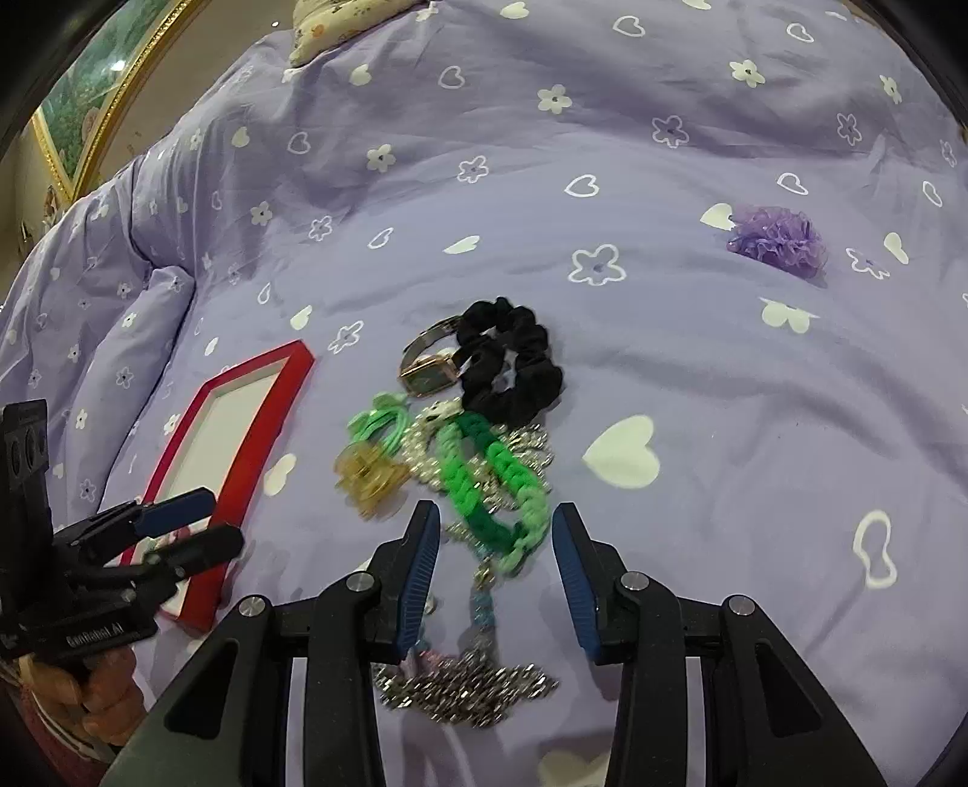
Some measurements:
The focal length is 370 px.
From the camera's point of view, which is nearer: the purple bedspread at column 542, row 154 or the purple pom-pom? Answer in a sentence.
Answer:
Of the purple bedspread and the purple pom-pom, the lower depth value goes to the purple pom-pom.
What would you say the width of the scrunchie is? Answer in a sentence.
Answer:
The real width of the scrunchie is roughly 4.8 cm.
